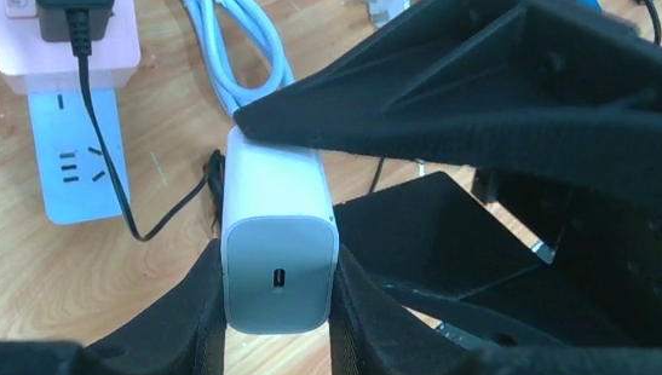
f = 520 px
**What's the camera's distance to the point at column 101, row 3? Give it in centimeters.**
The camera is 17.4 cm from the point at column 101, row 3.

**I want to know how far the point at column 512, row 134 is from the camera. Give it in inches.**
It's about 4.5 in away.

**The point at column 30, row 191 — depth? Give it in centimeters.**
28.1 cm or so.

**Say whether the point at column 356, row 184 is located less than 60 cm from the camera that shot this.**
yes

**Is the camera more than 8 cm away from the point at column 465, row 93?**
yes

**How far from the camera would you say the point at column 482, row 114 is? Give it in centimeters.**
It's about 11.9 cm away.

